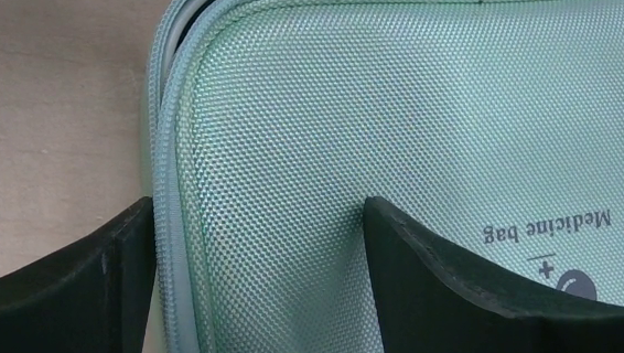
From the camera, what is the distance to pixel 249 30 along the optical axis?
131 millimetres

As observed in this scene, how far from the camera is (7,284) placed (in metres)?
0.078

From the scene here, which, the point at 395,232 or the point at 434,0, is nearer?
the point at 395,232

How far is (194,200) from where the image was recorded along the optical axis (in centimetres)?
12.5

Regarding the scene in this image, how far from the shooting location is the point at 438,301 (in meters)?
0.088

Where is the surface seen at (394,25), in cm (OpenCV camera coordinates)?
(2.5, -4.6, 14.7)

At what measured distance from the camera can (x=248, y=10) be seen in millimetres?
131

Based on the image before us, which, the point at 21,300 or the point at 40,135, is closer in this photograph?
the point at 21,300

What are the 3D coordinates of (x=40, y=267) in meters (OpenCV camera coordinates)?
(-0.052, 0.017, 0.087)

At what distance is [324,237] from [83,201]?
11.9cm

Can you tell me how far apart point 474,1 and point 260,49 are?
2.95 inches

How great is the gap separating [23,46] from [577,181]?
218 mm

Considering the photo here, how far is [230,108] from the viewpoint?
0.128m

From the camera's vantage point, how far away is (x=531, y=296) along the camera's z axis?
76mm

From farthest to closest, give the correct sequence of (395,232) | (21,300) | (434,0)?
(434,0) > (395,232) > (21,300)

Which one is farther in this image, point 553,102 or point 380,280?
point 553,102

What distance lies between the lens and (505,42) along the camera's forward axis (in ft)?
0.527

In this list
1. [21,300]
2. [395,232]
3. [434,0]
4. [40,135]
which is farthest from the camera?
[40,135]

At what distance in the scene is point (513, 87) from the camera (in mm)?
161

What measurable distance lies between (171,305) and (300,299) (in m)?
0.036

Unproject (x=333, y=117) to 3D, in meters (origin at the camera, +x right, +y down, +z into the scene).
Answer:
(0.006, -0.017, 0.139)

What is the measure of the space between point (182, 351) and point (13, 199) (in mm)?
117

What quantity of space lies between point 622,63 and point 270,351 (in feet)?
0.513
